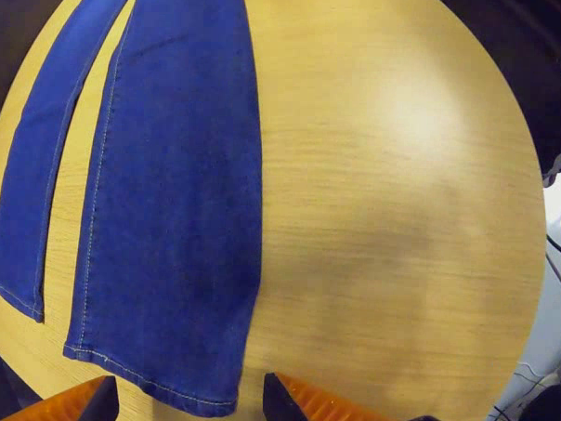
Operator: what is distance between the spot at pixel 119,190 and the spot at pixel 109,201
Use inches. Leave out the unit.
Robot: 0.6
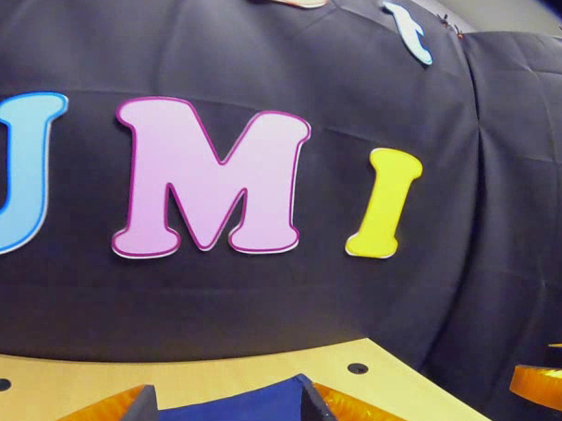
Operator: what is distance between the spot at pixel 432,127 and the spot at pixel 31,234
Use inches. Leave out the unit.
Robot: 38.6
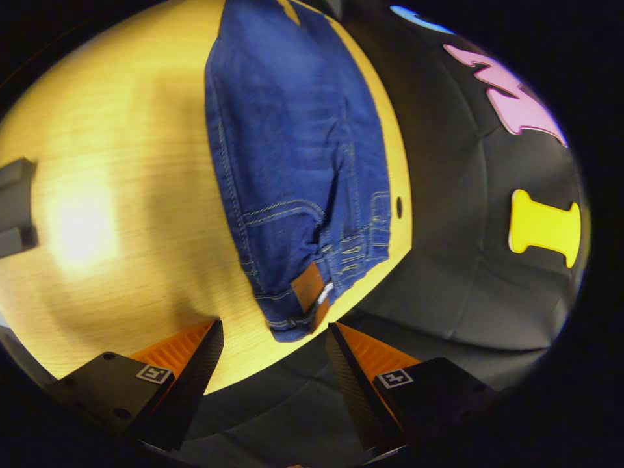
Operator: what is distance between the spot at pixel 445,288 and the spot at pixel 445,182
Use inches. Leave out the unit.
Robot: 12.7
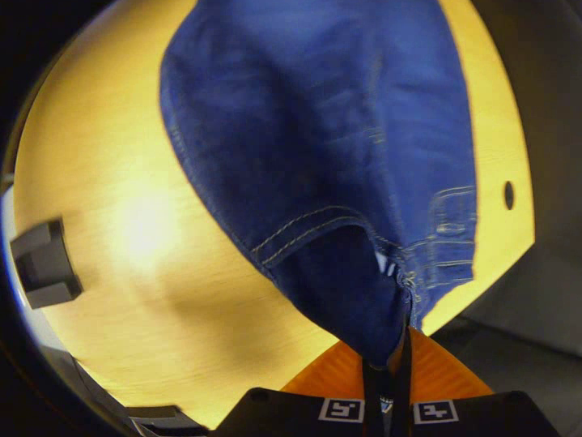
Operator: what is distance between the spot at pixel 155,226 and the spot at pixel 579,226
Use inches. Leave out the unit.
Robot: 24.5
